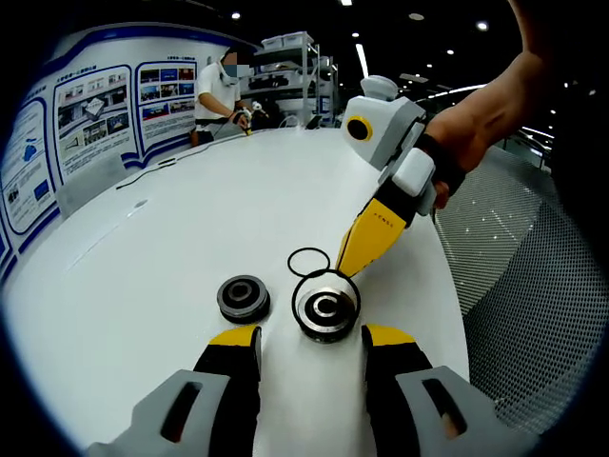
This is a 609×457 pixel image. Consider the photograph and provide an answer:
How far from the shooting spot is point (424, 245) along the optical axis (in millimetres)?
226

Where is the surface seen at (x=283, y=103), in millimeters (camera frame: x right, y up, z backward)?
(-354, 1833, -2384)

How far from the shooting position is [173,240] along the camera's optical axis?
24.1cm

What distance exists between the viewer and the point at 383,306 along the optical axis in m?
0.158

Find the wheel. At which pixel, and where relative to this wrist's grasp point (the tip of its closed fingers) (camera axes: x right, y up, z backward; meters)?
(326, 311), offset (0.010, 0.003, -0.019)

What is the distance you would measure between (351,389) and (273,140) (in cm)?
105.5

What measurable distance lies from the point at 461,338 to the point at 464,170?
0.554 feet

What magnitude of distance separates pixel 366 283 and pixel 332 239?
76mm

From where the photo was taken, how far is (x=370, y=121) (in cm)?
15.7

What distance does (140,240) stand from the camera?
23.9cm

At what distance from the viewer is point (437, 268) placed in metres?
0.191

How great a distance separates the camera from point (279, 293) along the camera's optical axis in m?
0.173

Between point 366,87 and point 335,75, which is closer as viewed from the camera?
point 366,87

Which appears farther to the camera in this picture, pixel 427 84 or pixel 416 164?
pixel 427 84

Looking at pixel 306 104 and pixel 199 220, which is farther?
pixel 306 104

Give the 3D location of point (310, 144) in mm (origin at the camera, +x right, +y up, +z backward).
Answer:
(10, 387, -808)

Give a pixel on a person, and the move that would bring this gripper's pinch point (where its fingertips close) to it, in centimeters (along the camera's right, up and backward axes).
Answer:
[219, 90], offset (-71.4, 120.0, -107.6)

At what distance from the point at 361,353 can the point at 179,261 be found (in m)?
0.217

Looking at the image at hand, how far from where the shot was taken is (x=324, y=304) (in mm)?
140
